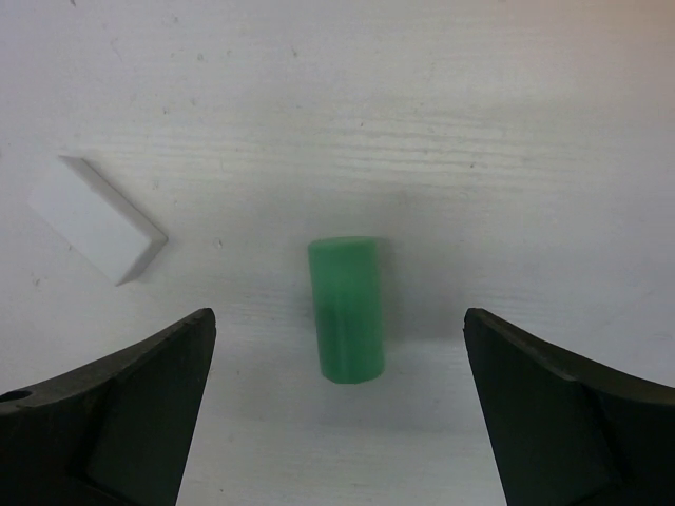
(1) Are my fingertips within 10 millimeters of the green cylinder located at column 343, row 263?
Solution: No
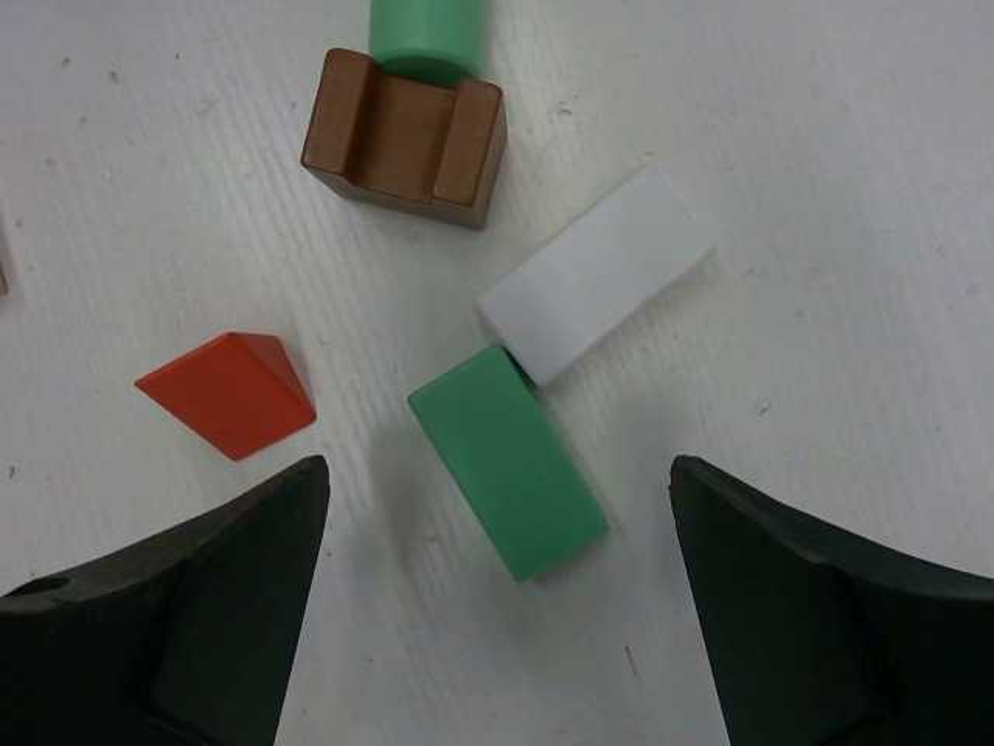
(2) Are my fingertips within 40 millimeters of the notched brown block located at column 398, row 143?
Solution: No
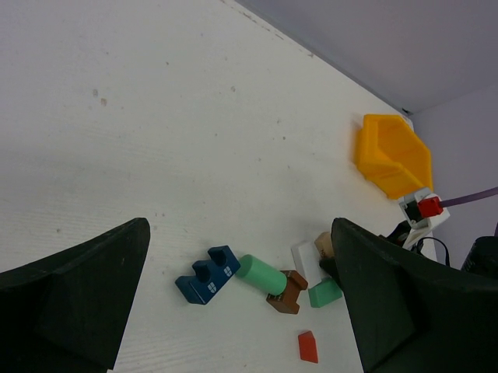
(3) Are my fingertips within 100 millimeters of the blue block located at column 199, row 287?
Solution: No
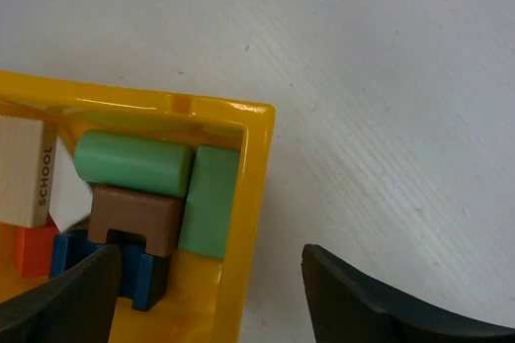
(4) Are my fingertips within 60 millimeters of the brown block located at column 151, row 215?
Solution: Yes
